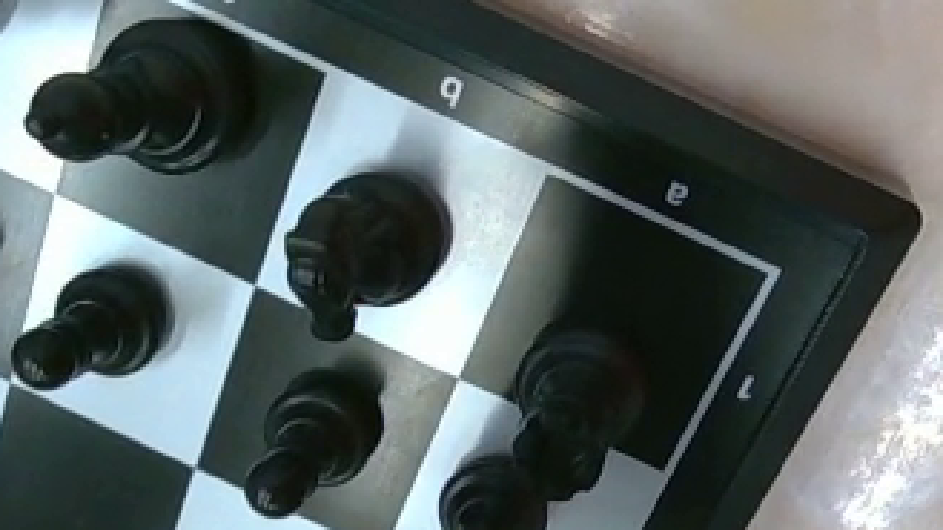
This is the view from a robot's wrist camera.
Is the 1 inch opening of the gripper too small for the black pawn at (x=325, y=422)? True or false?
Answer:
false
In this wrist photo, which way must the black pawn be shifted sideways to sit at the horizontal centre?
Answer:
right
